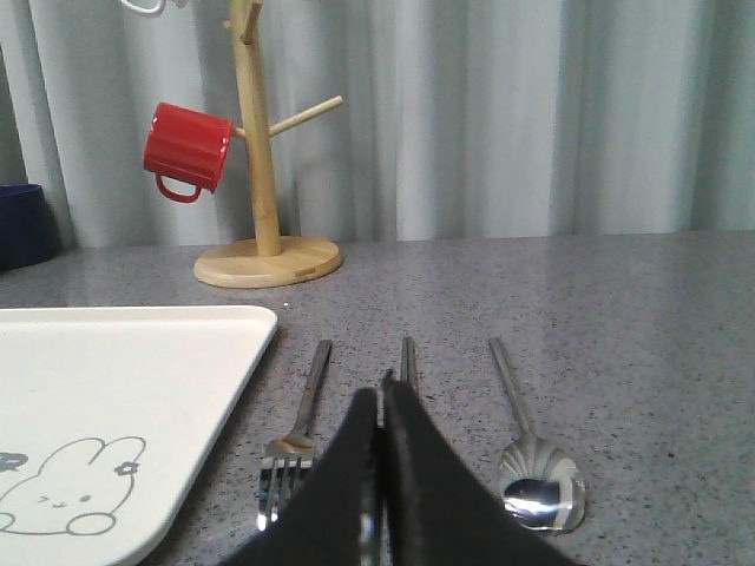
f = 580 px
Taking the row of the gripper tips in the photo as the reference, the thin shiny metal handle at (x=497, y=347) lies above it.
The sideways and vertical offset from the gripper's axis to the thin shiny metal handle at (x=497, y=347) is 8.0 cm to the right and 12.1 cm down.
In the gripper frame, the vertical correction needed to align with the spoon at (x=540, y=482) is 10.7 cm down.
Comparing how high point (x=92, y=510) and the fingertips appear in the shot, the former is lower.
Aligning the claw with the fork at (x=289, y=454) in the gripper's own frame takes 4.2 cm to the left and 10.1 cm down.
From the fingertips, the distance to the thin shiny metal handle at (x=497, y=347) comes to 29.8 cm.
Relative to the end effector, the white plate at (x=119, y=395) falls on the left.
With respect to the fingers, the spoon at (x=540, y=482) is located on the right.
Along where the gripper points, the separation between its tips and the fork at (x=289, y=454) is 12.1 cm.
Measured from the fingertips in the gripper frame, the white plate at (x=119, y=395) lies 15.9 cm to the left, 12.6 cm down and 20.8 cm forward.
